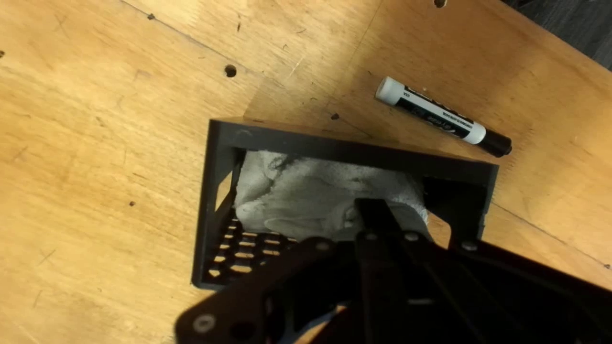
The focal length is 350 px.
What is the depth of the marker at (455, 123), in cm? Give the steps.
Actual span ≈ 12.1 cm
Edge pixels: (379, 86), (510, 151)
Span in pixels = √((510 - 379)² + (151 - 86)²) = 146 px
Distance from the camera = focal length · actual span / span in pixels = 350 · 12.1 / 146 = 29.0 cm
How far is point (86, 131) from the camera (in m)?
0.274
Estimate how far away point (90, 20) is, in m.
0.261
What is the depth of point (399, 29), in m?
0.278
